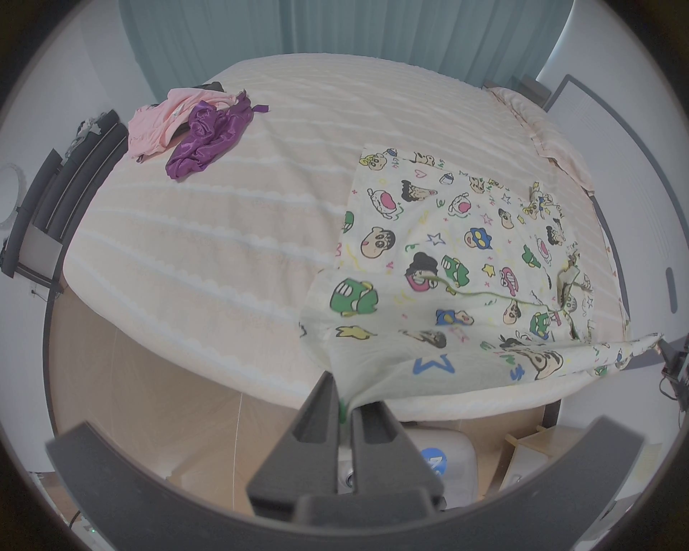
If I'm looking through this camera, how far away is pixel (244, 296)? A rough figure will do. Don't use digits.
Answer: twenty-one centimetres
From pixel (467, 394), how far is pixel (302, 277)? A rough figure will do. Don't use digits.
Answer: twenty-five centimetres
Let me know the depth of pixel (364, 263). A rough figure will do. Don't use digits.
Answer: twenty-two centimetres
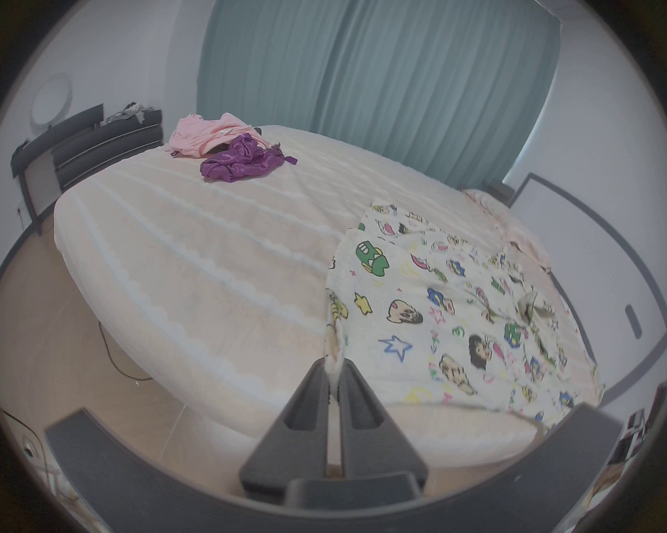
If I'm looking through this camera, how far away is pixel (446, 326)? A rough figure will do. Don't use digits.
Answer: nineteen centimetres
From pixel (386, 220), how far is pixel (446, 326)? A rough figure will do. Don't use digits.
Answer: twenty-four centimetres
Let me know the depth of pixel (438, 305). A rough figure will do. Don't use digits.
Answer: twenty-one centimetres
